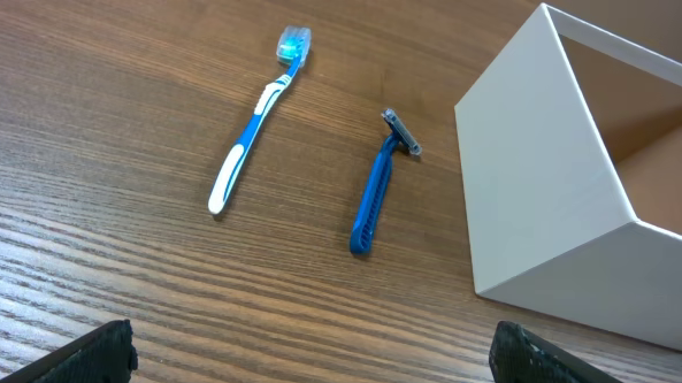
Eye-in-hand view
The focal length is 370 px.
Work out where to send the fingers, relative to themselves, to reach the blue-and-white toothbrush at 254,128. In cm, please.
left 3.9, up 1.1, forward 17.1
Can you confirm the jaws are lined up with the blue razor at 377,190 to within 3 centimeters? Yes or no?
no
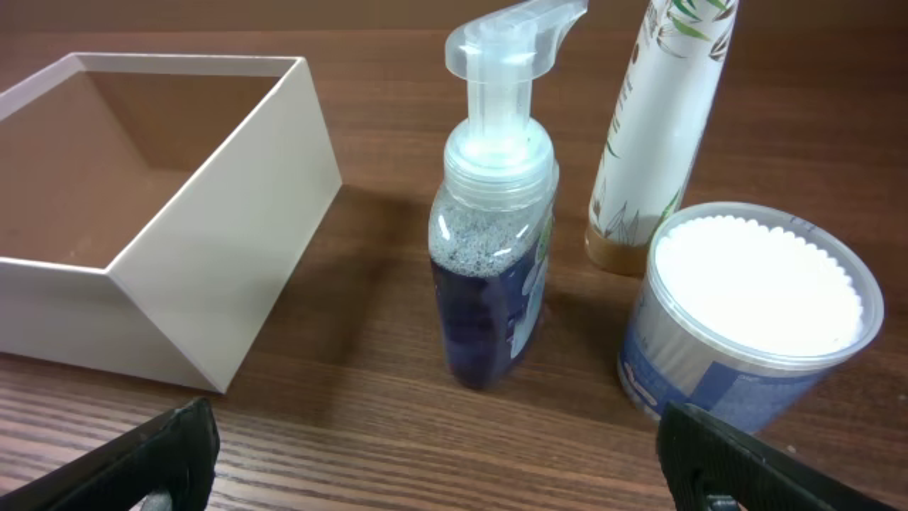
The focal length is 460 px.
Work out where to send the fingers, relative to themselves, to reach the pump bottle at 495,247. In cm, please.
right 1.6, up 0.3, forward 8.3
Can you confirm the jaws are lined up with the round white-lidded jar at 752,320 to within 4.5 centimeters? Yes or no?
no
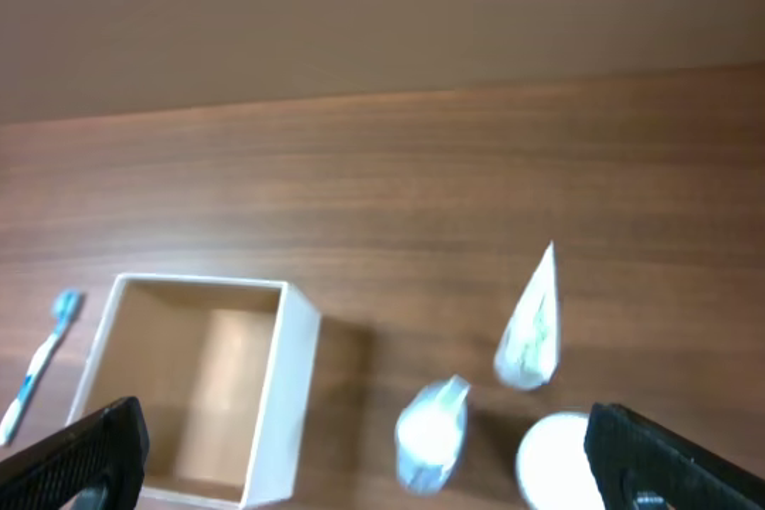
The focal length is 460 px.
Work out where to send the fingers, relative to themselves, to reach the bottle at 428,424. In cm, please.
right 3.0, down 14.4, forward 14.4
